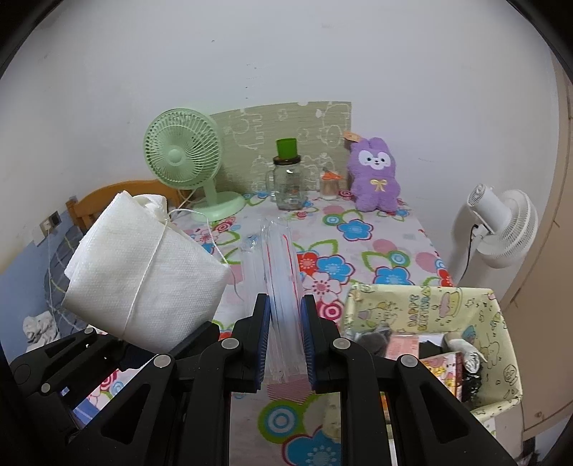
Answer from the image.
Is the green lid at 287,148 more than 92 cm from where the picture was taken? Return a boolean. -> false
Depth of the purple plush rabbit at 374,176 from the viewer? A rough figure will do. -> The purple plush rabbit at 374,176 is at a depth of 51 cm.
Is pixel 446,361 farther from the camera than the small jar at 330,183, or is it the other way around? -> Of pixel 446,361 and the small jar at 330,183, the more distant from the viewpoint is the small jar at 330,183.
